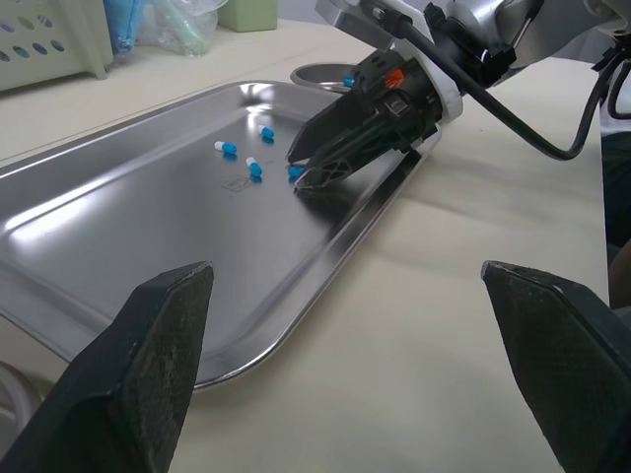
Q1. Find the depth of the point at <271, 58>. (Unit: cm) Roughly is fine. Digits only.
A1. 54

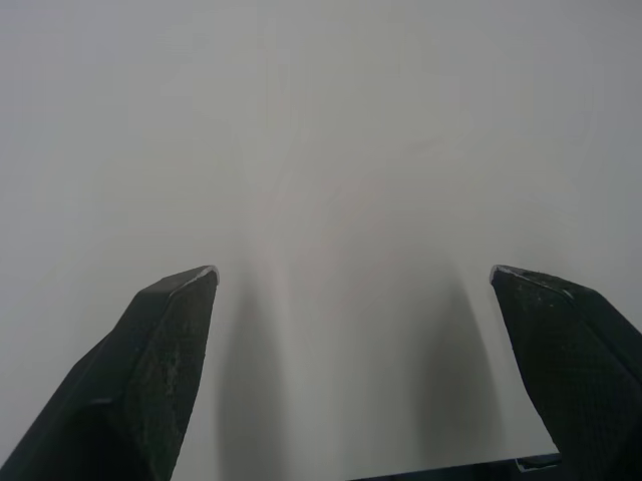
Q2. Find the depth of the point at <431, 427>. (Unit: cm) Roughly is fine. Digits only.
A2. 10

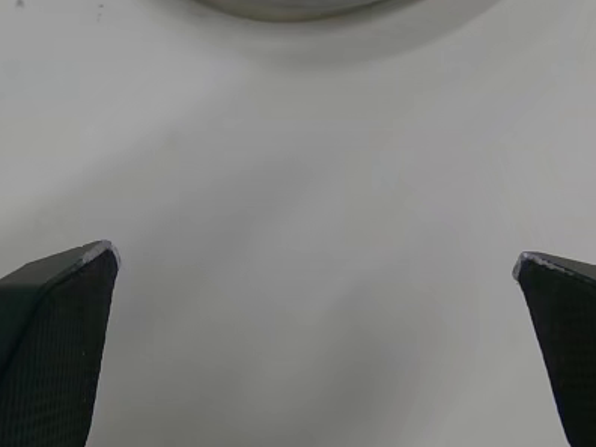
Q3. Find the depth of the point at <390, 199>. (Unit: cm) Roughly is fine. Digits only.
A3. 17

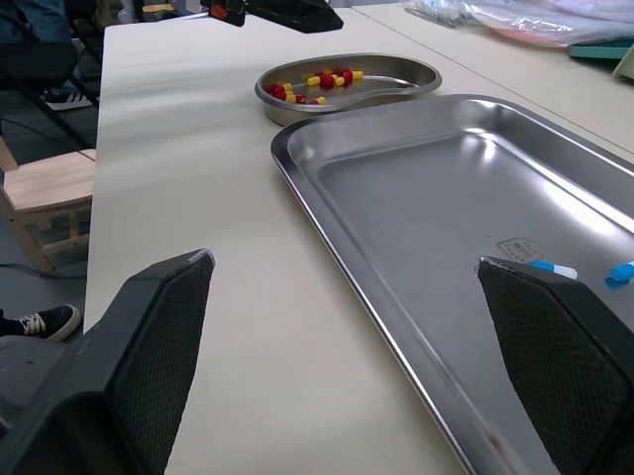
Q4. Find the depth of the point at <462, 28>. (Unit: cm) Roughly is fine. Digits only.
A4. 59

